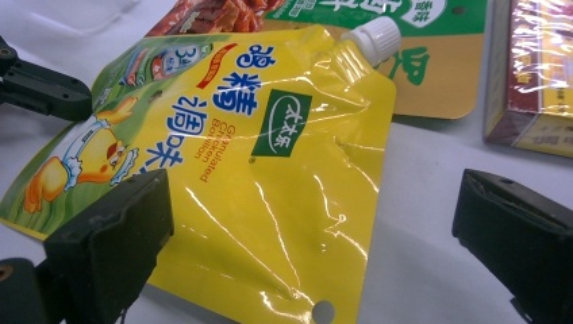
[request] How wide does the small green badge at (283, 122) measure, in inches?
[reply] 0.7 in
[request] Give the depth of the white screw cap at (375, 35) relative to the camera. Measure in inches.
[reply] 5.9 in
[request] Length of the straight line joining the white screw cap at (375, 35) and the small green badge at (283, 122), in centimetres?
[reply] 6.8 cm
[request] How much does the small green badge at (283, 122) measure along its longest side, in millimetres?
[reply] 31 mm
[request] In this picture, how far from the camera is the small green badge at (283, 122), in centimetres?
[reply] 13.3 cm
